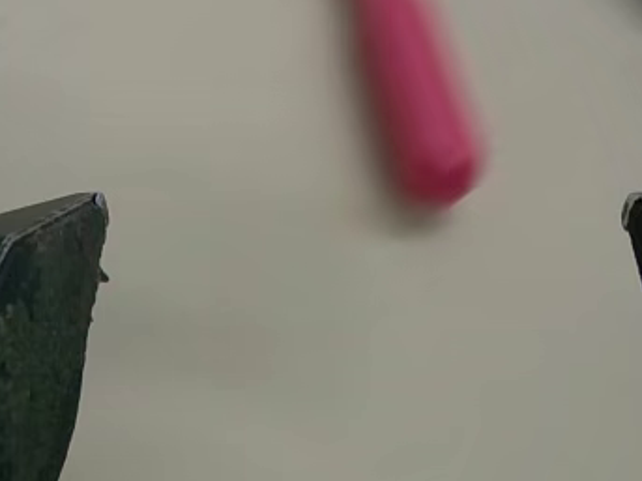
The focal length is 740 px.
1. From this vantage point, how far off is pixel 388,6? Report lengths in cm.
23.1 cm.
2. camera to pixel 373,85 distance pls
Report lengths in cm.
22.2 cm.
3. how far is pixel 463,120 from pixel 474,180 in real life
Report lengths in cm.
2.0 cm.
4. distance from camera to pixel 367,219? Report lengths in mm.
192 mm.
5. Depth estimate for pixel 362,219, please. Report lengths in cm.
19.2 cm.
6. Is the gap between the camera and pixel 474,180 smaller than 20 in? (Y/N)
Y.
